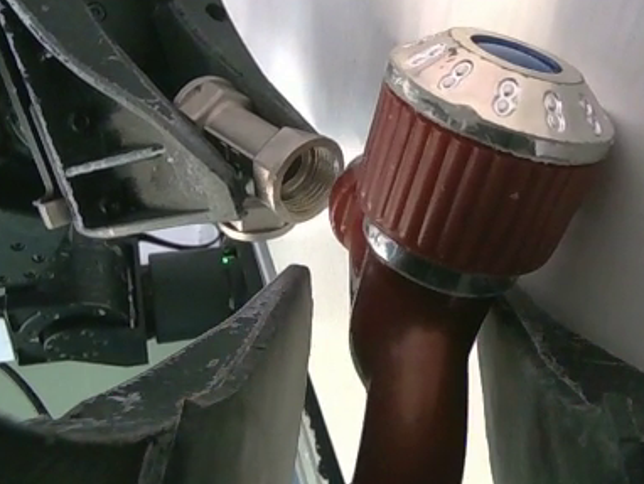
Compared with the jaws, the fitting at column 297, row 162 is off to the left.
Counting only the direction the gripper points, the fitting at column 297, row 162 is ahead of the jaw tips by 0.041 m.
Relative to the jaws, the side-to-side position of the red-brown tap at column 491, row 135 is 0.014 m right.
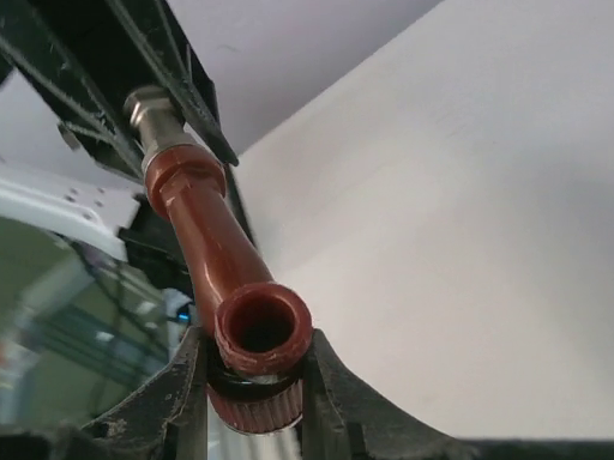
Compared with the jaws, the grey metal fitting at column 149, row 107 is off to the left.
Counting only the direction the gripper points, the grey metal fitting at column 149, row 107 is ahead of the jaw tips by 0.097 m.
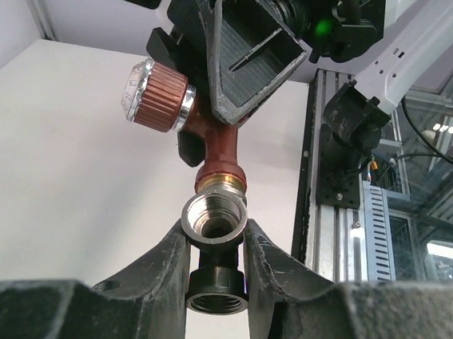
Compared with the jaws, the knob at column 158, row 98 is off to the left.
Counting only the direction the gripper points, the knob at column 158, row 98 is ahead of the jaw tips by 0.063 m.
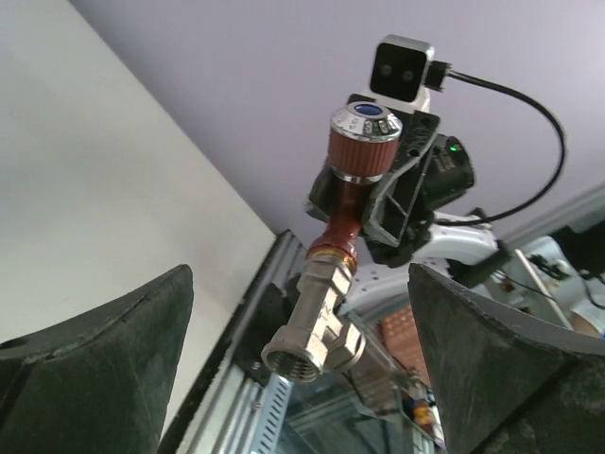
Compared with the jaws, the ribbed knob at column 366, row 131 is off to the right.
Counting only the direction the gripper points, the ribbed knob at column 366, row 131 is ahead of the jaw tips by 0.074 m.
